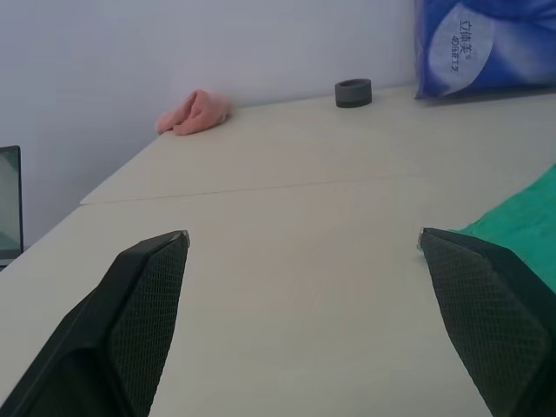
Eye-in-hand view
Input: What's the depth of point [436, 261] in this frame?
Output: Roughly 94 millimetres from the viewpoint.
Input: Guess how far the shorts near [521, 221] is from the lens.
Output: Roughly 241 millimetres from the viewpoint.
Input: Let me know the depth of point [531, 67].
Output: Close to 453 millimetres.
